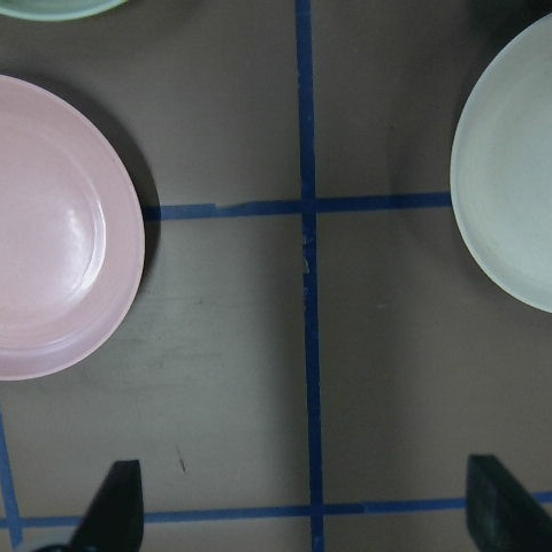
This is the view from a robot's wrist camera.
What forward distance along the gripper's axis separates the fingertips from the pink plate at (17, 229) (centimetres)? The pink plate at (17, 229) is 17.7 centimetres ahead.
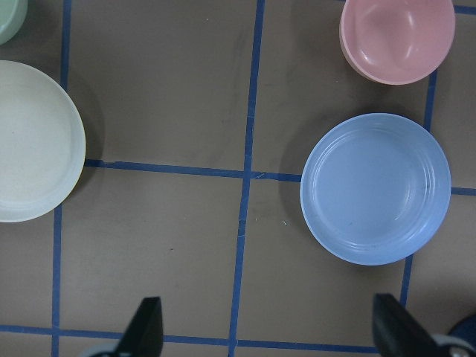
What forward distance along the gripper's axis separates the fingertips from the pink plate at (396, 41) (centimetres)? The pink plate at (396, 41) is 31.0 centimetres ahead.
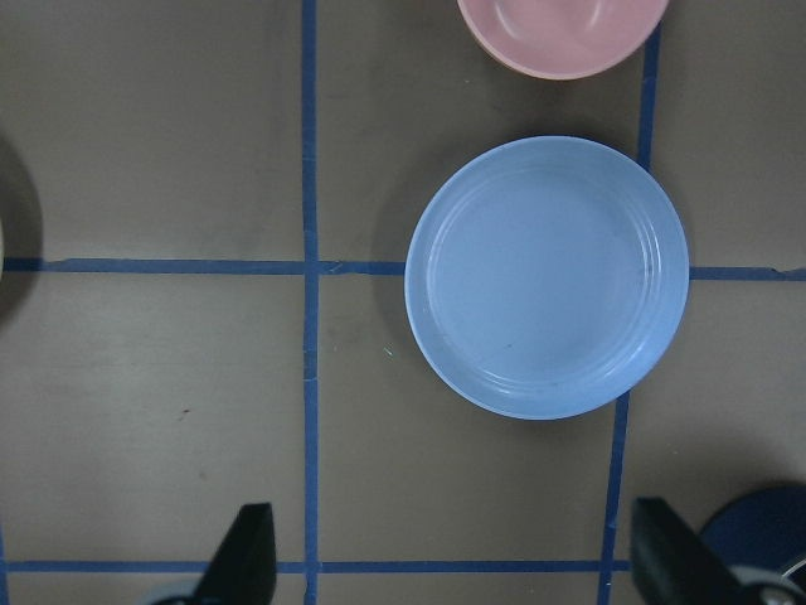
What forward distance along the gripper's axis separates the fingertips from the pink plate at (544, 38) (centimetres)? The pink plate at (544, 38) is 26.0 centimetres ahead.
